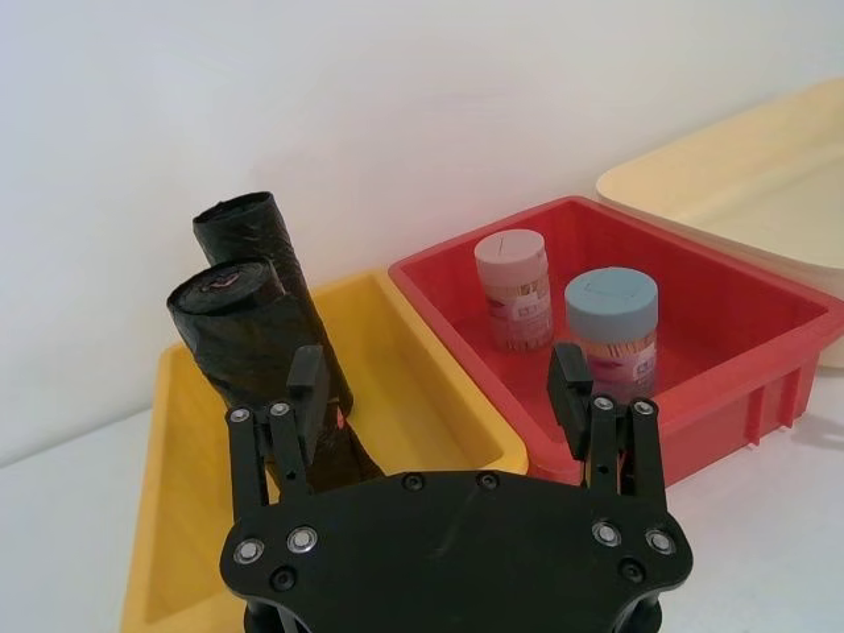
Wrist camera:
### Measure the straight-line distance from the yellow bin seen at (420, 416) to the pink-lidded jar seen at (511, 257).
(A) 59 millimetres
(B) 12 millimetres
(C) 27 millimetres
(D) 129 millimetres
D

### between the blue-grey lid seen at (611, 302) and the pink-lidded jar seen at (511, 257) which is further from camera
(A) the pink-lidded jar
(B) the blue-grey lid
A

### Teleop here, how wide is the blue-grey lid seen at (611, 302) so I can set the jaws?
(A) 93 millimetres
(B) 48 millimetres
B

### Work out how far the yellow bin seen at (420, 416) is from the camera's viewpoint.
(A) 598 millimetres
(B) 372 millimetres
B

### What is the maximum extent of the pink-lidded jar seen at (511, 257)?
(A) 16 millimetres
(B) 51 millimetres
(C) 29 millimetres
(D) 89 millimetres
D

